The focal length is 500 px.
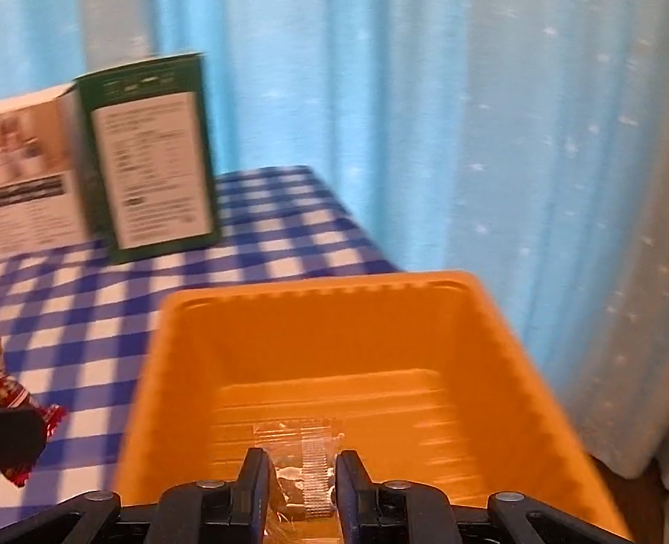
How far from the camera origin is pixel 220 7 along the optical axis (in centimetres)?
72.2

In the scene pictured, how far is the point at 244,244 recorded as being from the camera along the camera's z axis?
544mm

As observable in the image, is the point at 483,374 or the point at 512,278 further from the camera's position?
the point at 512,278

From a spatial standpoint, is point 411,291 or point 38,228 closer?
point 411,291

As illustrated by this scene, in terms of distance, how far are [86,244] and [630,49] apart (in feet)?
2.96

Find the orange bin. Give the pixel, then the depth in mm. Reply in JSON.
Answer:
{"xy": [303, 340], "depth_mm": 348}

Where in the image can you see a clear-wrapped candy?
[303,469]

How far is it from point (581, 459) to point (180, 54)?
0.46m

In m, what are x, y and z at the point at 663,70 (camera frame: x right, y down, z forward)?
(0.603, -0.390, 0.745)

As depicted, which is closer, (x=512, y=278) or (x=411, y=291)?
(x=411, y=291)

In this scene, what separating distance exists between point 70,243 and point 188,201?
0.18 meters

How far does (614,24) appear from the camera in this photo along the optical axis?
0.70 m

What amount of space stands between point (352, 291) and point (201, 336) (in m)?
0.11

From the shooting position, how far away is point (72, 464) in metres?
0.28

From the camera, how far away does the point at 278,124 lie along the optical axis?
772 millimetres

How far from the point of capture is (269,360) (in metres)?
0.35

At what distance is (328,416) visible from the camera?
0.33m

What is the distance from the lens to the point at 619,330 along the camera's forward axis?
1042 millimetres

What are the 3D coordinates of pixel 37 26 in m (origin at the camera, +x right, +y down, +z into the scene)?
(-0.506, -0.456, 0.718)
